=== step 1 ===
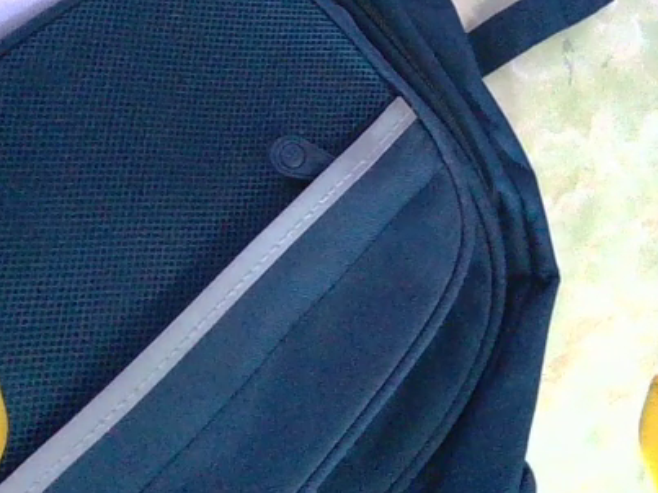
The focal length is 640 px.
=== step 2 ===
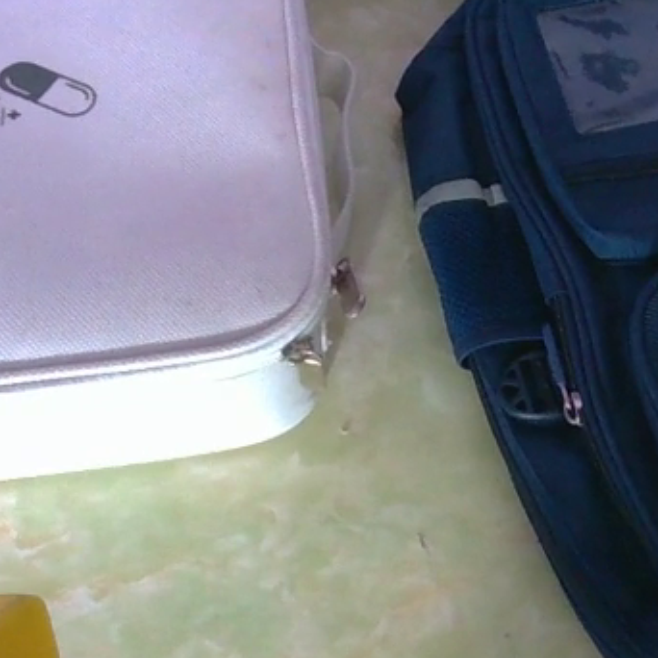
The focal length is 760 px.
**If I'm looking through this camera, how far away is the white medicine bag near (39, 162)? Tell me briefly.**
It's roughly 27.8 cm from the lens.

